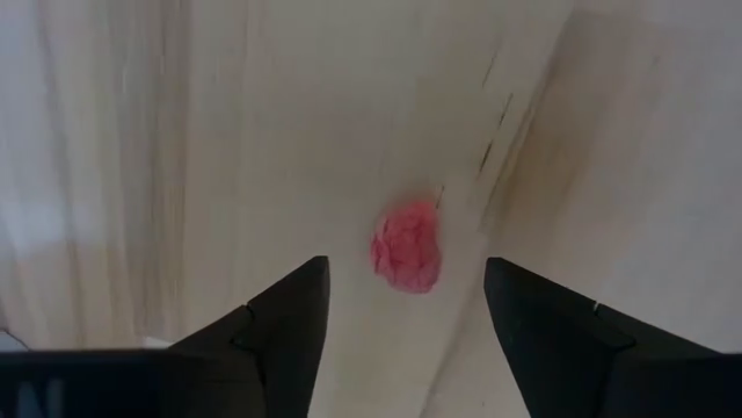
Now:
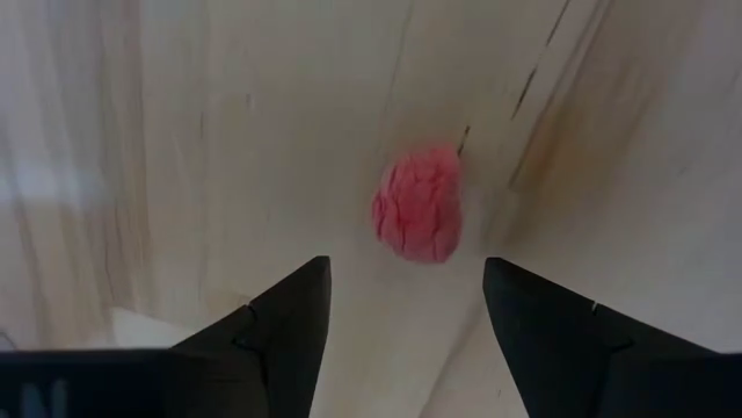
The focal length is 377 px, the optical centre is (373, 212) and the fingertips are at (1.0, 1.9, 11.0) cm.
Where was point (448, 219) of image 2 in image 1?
[430, 258]
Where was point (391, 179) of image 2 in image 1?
[384, 228]
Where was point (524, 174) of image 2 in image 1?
[489, 220]
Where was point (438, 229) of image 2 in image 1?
[422, 266]
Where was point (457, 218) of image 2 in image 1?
[437, 257]
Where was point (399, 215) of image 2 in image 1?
[391, 256]
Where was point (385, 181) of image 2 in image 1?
[380, 229]
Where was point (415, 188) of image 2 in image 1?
[403, 235]
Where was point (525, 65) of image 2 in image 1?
[483, 141]
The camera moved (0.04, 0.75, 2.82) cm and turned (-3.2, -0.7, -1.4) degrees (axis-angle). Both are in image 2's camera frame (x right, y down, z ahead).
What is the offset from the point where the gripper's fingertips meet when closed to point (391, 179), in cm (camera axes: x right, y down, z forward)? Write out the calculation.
Same point in image 1: (384, 228)
Lens distortion: small
With the camera's turn undone = (384, 228) rotated by (3.2, 0.7, 1.4) degrees = (388, 207)
Shift in y = 207 - 179 = 28 px
Pixels from centre = 207 - 212 = -5 px
Depth = (focal length · move down - pixels from centre · move ahead) / shift = (377 · 0.75 - (-5) · 2.82) / 28 = (282.75 - (-14.1)) / 28 = 296.85 / 28 = 10.6 cm
Right of the camera = (x - centre x) · depth / focal length = (391 - 373) · 10.6 / 377 = 0.5 cm
Down from the camera = (y - centre y) · depth / focal length = (179 - 212) · 10.6 / 377 = -0.9 cm
From the fingertips = (right, down, depth) - fingertips = (0.5, -0.9, 10.6) - (1.0, 1.9, 11.0) = (-0.5, -2.8, -0.4) cm
Between the fingers? no
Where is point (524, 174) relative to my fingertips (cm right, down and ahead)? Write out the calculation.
Same point in image 1: (489, 220)
Lens distortion: small
With the camera's turn undone = (489, 220) rotated by (3.2, 0.7, 1.4) degrees = (494, 202)
Shift in x = 494 - 524 = -30 px
Pixels from centre = 494 - 373 = 121 px
Depth = (focal length · move right - pixels from centre · move ahead) / shift = (377 · 0.04 - 121 · 2.82) / (-30) = (15.08 - 341.22) / (-30) = -326.14 / (-30) = 10.9 cm
Right of the camera = (x - centre x) · depth / focal length = (524 - 373) · 10.9 / 377 = 4.4 cm
Down from the camera = (y - centre y) · depth / focal length = (174 - 212) · 10.9 / 377 = -1.1 cm
From the fingertips = (right, down, depth) - fingertips = (4.4, -1.1, 10.9) - (1.0, 1.9, 11.0) = (3.4, -3.0, -0.1) cm
Between the fingers? no
